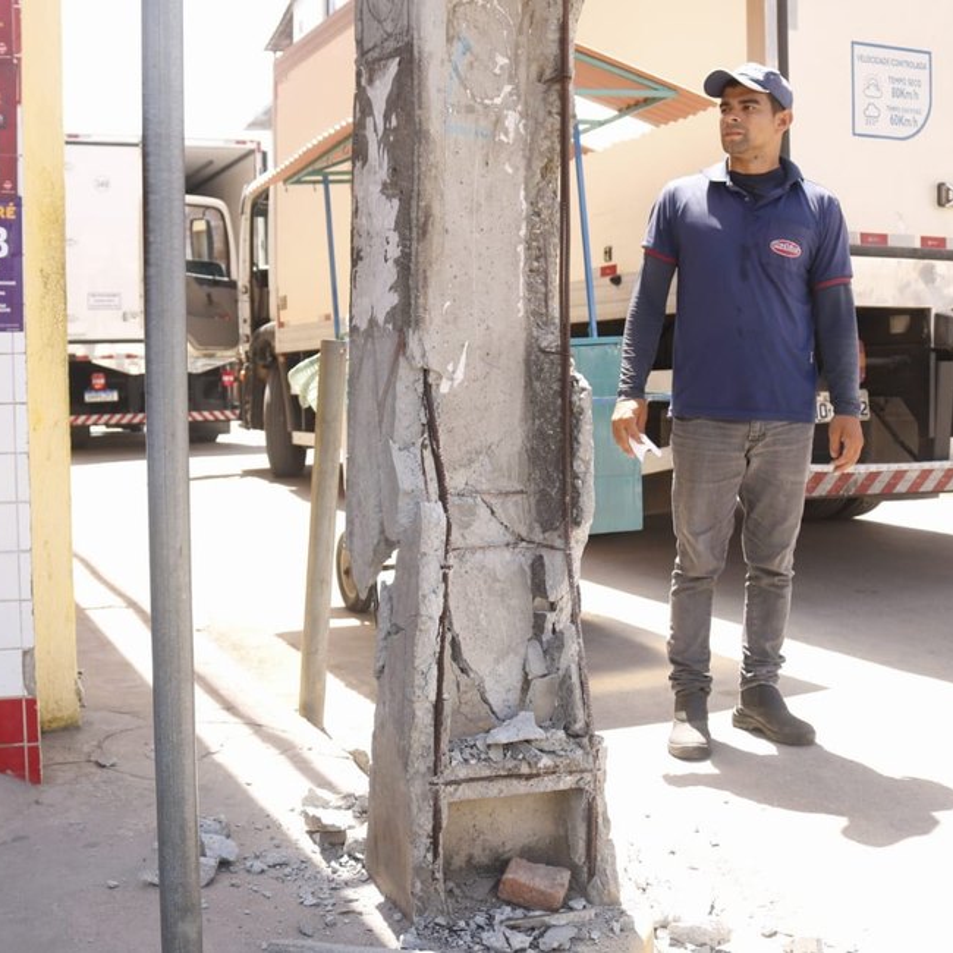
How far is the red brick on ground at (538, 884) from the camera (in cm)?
291.4
